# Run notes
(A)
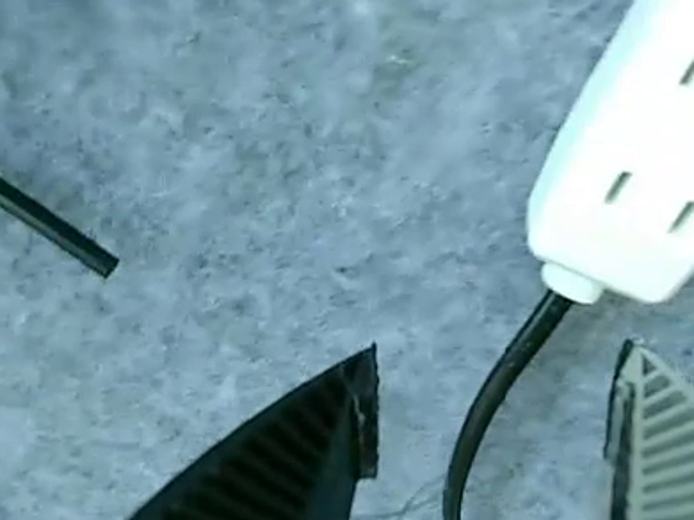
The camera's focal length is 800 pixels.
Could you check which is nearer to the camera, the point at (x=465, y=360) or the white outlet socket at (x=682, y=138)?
white outlet socket at (x=682, y=138)
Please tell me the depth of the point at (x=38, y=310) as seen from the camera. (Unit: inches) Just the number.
7.0
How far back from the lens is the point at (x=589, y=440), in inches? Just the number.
7.2
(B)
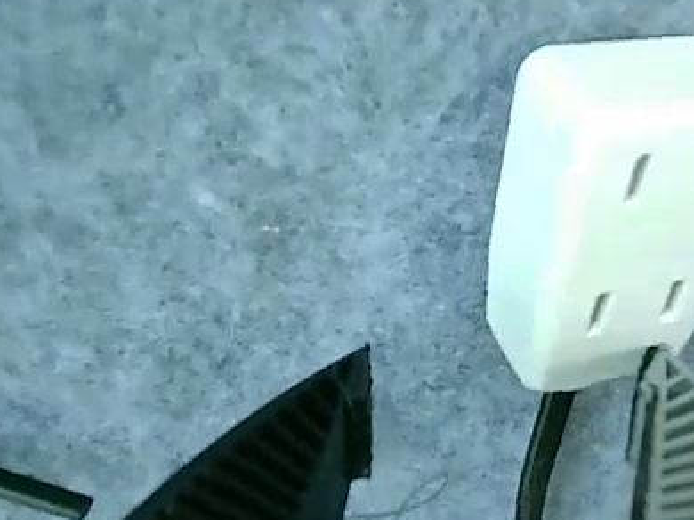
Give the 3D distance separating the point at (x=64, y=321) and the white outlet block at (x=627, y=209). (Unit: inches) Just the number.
3.6
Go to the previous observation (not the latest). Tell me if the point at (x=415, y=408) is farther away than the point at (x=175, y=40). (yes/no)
Yes.
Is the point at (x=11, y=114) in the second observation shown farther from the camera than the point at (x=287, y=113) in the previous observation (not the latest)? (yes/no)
No.
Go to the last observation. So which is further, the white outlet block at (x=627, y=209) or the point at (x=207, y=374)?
point at (x=207, y=374)
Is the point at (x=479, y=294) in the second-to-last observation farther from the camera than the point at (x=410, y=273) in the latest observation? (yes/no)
Yes.
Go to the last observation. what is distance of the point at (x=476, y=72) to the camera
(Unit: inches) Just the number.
4.2
